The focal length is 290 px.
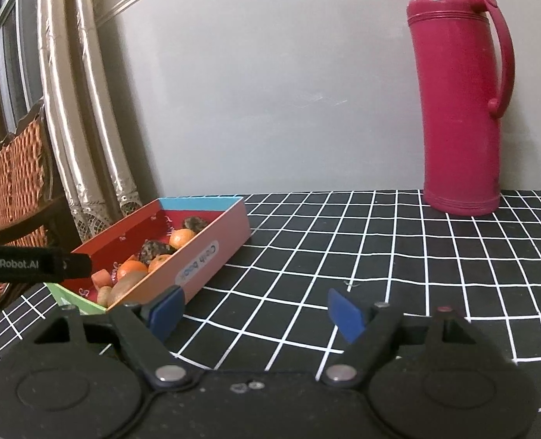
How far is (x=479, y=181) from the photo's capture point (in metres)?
0.311

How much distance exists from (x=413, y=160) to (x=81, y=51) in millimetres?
792

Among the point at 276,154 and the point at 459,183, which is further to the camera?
the point at 276,154

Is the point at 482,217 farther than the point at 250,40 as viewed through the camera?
No

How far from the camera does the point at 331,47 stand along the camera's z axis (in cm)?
42.6

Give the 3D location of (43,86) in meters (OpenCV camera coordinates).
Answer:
(-0.589, -0.352, 0.517)

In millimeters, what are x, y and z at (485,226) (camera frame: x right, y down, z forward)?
(282, 8, 300)

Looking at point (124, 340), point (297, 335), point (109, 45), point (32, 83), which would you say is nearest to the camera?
point (124, 340)

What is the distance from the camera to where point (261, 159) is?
0.572 metres

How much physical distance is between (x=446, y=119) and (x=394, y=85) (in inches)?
5.58

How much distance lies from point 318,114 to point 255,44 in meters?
0.182

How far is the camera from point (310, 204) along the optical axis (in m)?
0.470

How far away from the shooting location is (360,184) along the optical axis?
508 millimetres

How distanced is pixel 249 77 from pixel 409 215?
38.1cm

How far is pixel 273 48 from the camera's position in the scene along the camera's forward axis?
1.524 ft

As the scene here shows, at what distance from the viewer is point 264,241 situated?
381 millimetres

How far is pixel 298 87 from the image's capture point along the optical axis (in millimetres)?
482

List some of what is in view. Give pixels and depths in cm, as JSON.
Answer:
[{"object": "pink thermos", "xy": [458, 114], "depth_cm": 29.3}]
